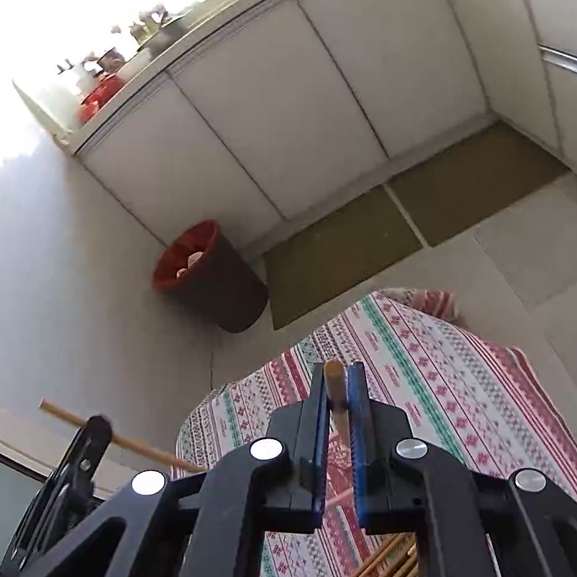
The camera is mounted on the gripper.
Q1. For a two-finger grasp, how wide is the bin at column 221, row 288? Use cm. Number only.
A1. 22.2

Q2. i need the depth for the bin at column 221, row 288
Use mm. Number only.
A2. 1064

